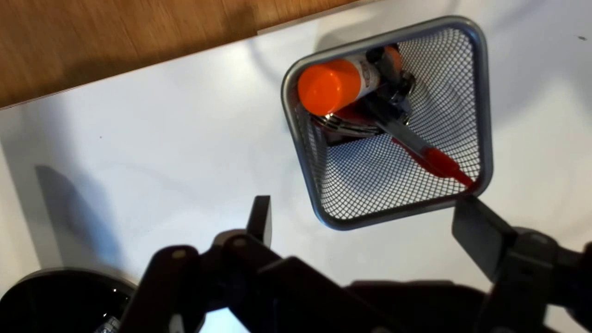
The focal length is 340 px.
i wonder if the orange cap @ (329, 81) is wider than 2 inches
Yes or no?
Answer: No
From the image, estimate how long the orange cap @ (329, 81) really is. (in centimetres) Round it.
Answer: About 4 centimetres
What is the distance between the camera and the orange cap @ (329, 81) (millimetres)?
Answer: About 170 millimetres
